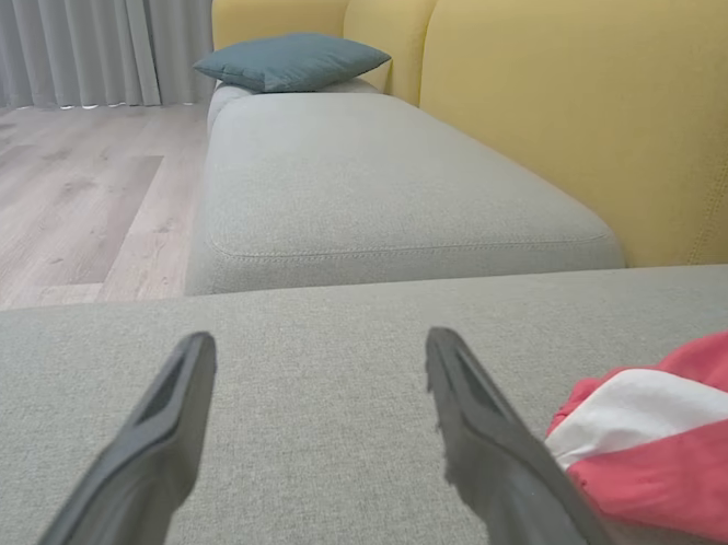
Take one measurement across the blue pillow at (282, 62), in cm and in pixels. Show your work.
Real size ≈ 65.3 cm
Opposite edges: (194, 65), (389, 59)
Size in pixels = √((389 − 194)² + (65 − 59)²) = 195 px
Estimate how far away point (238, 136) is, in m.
1.08
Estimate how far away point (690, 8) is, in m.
0.62
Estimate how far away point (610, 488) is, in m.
0.22
